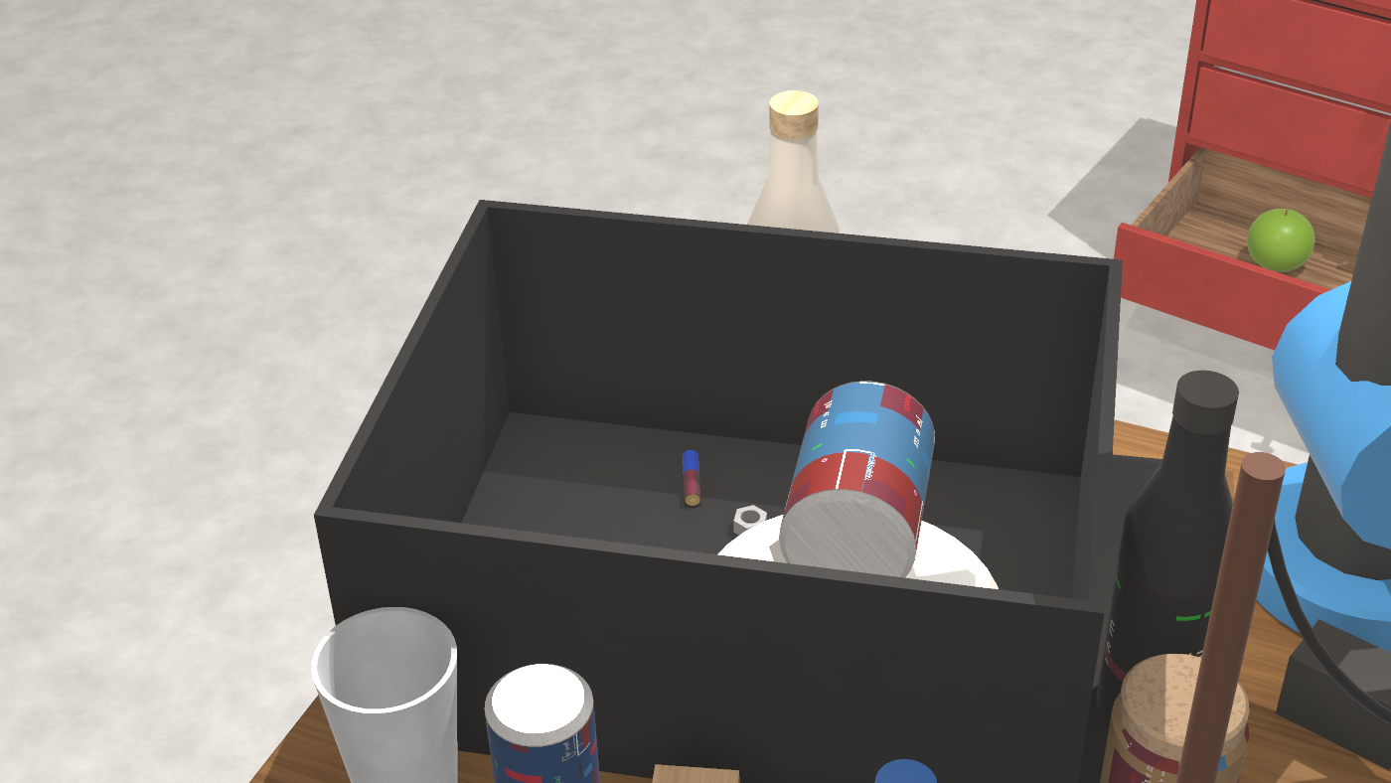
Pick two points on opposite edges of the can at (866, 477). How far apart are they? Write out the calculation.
Actual span ≈ 7.2 cm
Edge pixels: (796, 466), (927, 488)
Apparent span = √((927 - 796)² + (488 - 466)²) = 133 px
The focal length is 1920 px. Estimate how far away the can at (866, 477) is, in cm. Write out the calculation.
Distance = focal length × actual span / apparent span = 1920 × 7.2 / 133 = 103.9 cm
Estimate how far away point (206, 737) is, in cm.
209.1
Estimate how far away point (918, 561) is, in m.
1.17
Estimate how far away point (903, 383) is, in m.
1.23
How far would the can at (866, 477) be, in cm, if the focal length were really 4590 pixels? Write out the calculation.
Distance = focal length × actual span / apparent span = 4590 × 7.2 / 133 = 248.5 cm
